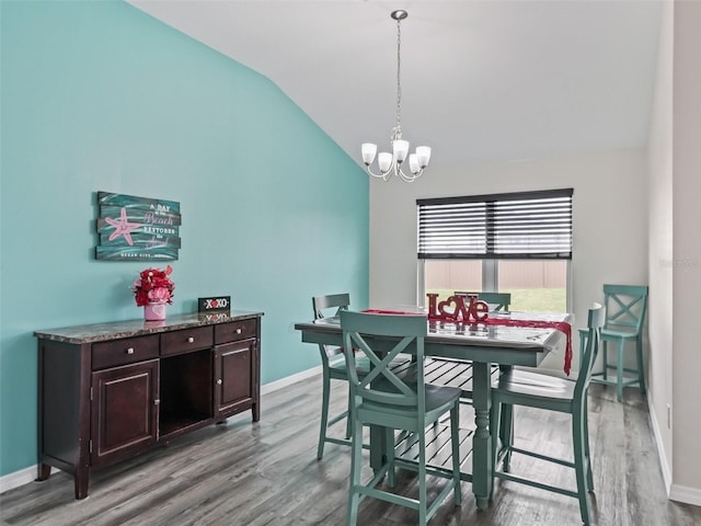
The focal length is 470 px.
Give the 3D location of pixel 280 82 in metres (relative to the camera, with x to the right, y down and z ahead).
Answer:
(-0.66, -1.71, 4.48)

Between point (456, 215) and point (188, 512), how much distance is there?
4.27m

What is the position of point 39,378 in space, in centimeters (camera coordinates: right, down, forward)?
(-179, 67, 272)

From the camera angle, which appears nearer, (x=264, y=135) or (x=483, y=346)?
(x=483, y=346)

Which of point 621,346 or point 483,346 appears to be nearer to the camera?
point 483,346

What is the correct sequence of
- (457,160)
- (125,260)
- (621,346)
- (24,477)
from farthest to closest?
(457,160), (621,346), (125,260), (24,477)

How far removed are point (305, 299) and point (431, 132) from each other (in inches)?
86.6

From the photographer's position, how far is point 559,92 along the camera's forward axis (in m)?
4.04

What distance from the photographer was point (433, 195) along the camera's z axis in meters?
5.73

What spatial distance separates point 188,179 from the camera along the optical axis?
146 inches

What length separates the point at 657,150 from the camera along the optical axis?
3422 millimetres

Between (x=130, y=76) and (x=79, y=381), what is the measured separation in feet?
6.76

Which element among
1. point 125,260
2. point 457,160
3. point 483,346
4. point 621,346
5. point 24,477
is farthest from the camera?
point 457,160

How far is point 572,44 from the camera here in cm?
344

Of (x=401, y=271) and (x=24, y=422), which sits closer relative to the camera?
(x=24, y=422)

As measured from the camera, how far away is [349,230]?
5730 mm

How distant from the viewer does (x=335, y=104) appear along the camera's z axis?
4.71 m

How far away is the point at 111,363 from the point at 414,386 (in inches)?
66.3

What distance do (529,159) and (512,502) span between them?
3755 mm

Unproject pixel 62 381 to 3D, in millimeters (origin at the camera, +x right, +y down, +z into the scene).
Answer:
(-1587, 656, 2607)

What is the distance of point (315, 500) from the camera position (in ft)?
8.17

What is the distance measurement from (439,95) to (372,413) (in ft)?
10.3

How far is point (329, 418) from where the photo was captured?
3.74 meters
